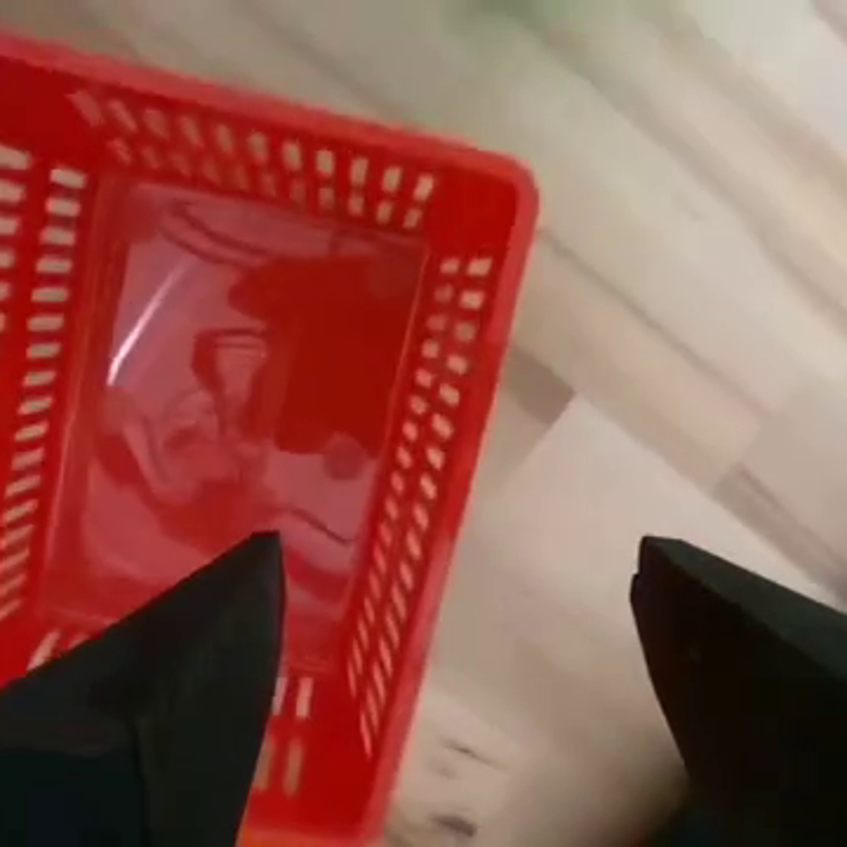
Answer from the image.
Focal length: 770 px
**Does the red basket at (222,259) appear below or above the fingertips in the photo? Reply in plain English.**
The red basket at (222,259) appears above the fingertips in the photo.

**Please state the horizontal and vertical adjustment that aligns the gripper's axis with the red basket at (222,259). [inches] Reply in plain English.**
It's 2.2 inches to the left and 1.0 inches up.

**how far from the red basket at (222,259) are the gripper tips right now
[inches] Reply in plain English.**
Something like 4.9 inches.

